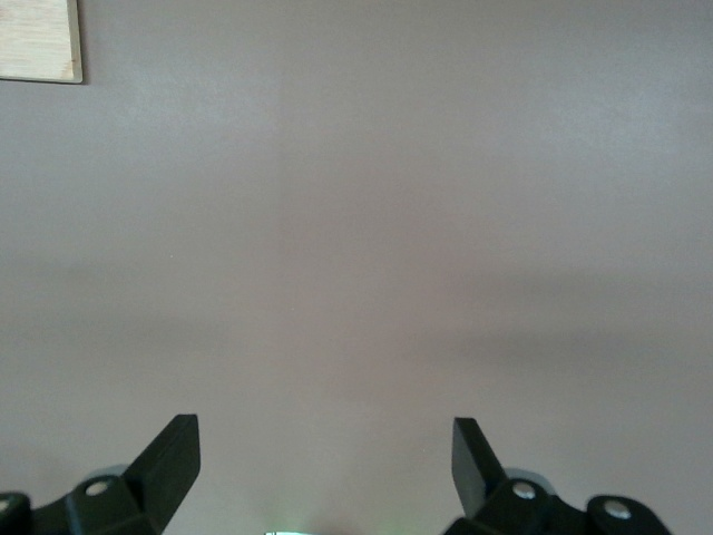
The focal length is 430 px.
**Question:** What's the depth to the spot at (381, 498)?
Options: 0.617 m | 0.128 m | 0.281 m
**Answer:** 0.617 m

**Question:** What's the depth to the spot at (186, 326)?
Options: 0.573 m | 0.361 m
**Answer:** 0.573 m

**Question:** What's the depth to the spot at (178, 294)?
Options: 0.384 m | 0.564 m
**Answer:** 0.564 m

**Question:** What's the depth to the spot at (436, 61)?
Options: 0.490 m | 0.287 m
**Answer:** 0.490 m

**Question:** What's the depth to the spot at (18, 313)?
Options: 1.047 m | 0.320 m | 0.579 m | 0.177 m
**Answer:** 0.579 m

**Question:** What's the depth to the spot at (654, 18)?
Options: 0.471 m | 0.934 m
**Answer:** 0.471 m

